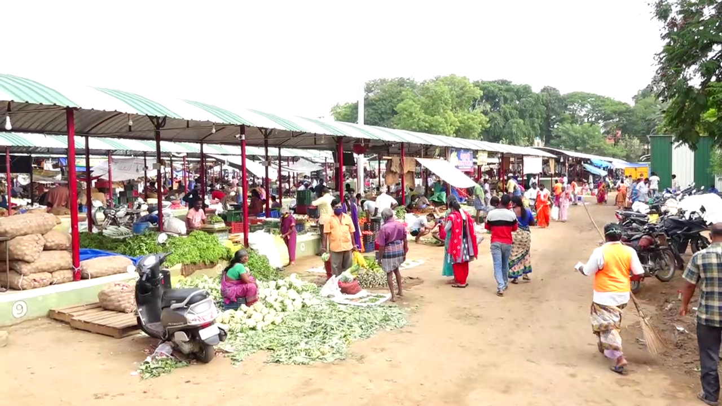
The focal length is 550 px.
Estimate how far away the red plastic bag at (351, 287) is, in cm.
841.4
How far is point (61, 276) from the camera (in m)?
7.484
